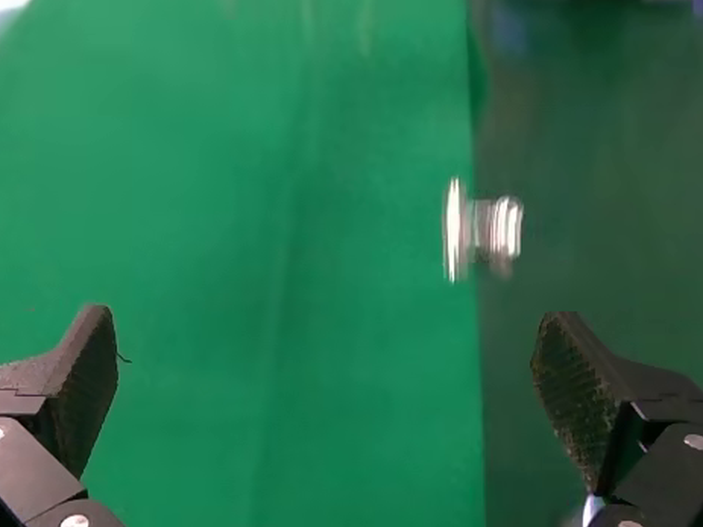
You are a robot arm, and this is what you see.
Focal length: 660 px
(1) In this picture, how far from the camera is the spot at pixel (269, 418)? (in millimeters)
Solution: About 438 millimeters.
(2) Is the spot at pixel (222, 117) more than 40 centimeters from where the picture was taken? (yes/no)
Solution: Yes.
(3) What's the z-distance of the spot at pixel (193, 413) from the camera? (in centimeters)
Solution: About 44 centimeters.
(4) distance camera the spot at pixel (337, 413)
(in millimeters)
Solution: About 445 millimeters.
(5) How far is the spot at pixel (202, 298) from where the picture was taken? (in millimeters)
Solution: About 491 millimeters.
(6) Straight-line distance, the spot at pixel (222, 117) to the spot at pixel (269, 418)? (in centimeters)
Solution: About 30 centimeters.
